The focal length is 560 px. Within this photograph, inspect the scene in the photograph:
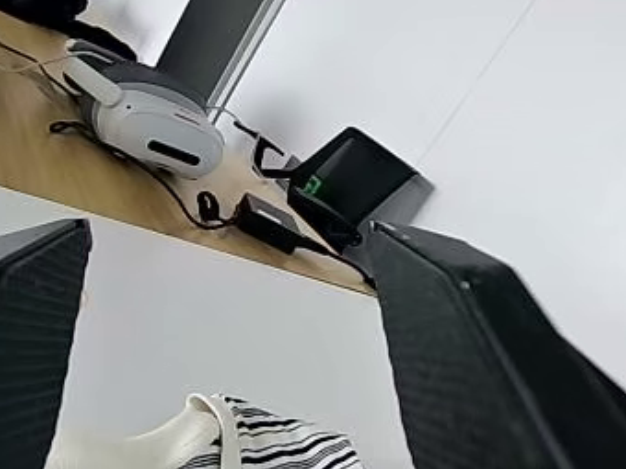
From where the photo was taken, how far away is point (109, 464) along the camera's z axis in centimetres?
25.6

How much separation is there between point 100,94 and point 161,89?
0.07 meters

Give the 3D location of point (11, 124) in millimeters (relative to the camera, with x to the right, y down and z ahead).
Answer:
(-320, -118, 556)

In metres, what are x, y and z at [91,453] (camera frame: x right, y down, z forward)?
(-0.104, 0.102, 0.255)

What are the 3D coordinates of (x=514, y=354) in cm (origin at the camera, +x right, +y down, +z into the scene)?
(2.1, 1.3, 6.3)

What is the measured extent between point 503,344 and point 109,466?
0.798ft

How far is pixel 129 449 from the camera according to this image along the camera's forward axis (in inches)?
10.68

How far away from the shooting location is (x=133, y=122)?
629 millimetres

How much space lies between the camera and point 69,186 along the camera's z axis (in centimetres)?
51.3

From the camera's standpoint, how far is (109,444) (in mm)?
266

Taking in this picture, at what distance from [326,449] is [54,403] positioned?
0.32 metres

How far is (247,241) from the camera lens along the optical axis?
68.2 centimetres

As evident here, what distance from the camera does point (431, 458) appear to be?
3.03 inches

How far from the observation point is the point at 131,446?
27.4 centimetres

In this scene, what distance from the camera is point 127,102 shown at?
0.63 meters
